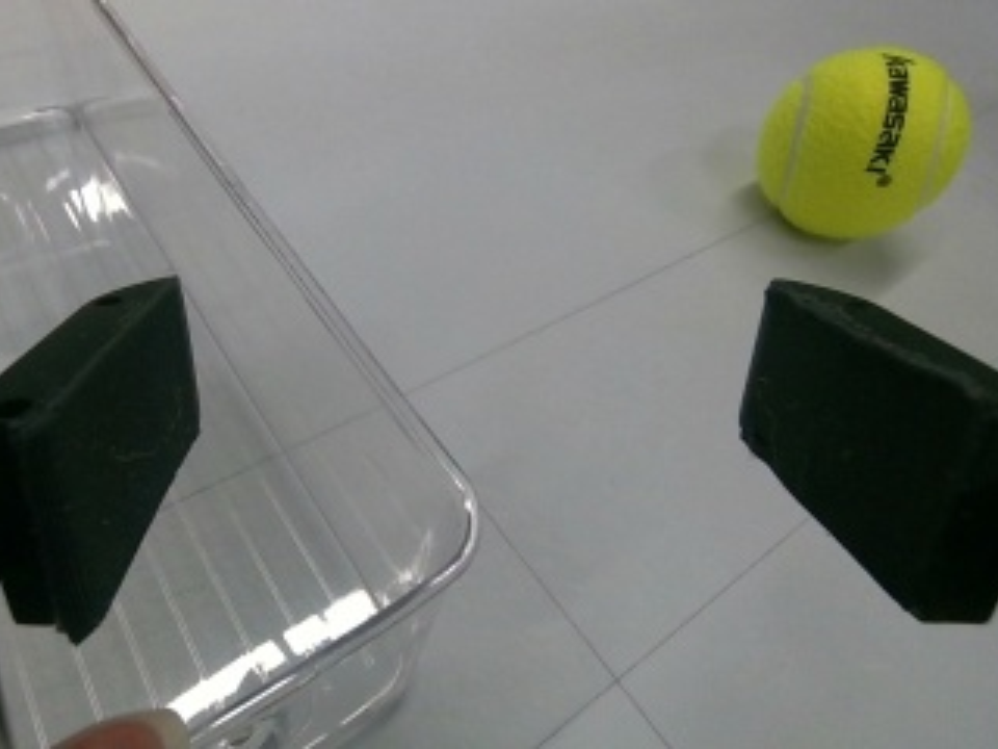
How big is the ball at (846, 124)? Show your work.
Actual size ≈ 6.2 cm
Opposite edges: (802, 80), (927, 205)
Size in the image = sqrt((927 - 802)^2 + (205 - 80)^2) = 177 px
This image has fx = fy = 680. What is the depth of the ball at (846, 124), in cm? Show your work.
Depth = focal length * actual size / size in the image = 680 * 6.2 / 177 = 23.8 cm
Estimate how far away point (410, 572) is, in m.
0.160
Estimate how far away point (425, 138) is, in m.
0.276
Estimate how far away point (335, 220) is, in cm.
23.7
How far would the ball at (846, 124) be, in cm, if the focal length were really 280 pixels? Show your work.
Depth = focal length * actual size / size in the image = 280 * 6.2 / 177 = 9.8 cm
